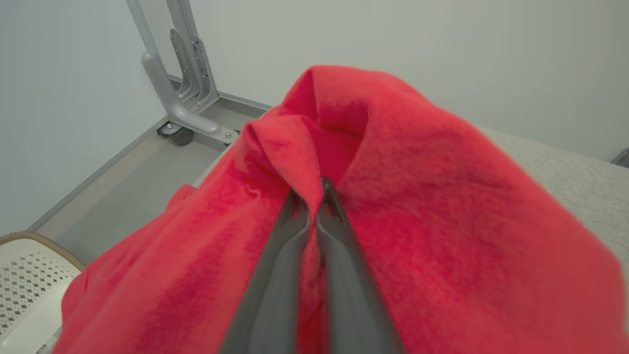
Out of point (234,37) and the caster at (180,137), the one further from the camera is the caster at (180,137).
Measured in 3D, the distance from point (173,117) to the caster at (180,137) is 6cm.
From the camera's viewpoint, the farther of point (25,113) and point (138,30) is point (138,30).
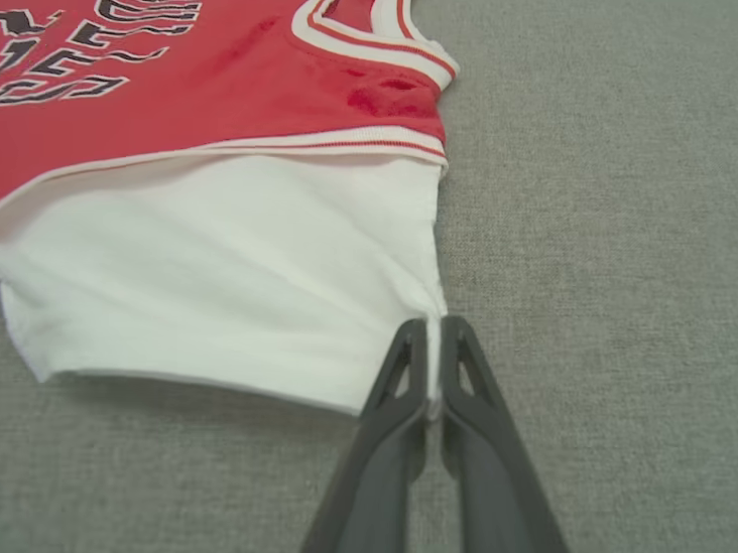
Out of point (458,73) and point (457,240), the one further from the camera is point (458,73).
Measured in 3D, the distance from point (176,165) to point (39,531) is 12cm.
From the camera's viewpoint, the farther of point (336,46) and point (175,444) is point (336,46).
